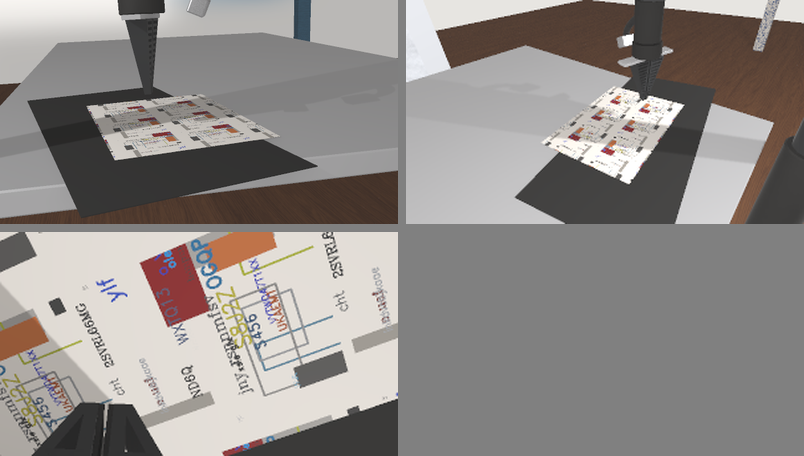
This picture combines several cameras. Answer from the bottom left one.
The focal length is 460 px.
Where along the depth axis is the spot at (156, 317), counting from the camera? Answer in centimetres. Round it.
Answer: I'd say 16 cm.
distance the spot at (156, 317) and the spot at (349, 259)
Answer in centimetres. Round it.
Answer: Roughly 7 cm in a straight line.
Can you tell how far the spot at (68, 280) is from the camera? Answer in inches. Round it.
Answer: Roughly 6 in.
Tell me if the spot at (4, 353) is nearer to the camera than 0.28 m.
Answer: yes
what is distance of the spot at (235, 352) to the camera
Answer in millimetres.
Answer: I'd say 172 mm.
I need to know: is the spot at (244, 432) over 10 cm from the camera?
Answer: yes
